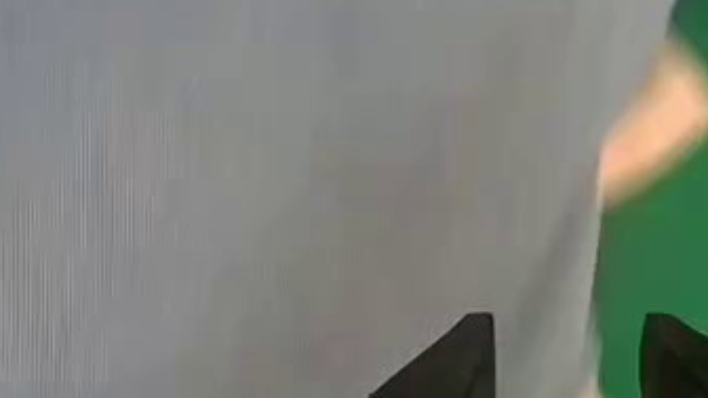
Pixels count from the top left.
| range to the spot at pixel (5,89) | 0.215 metres |
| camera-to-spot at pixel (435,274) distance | 0.186 metres |
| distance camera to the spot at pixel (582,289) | 0.179 metres |
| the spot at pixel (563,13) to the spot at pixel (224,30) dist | 0.100 metres |
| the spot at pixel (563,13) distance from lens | 0.198 metres |
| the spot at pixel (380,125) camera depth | 0.199 metres |
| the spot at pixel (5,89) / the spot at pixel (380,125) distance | 0.106 metres |
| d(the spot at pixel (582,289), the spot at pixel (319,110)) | 0.091 metres |
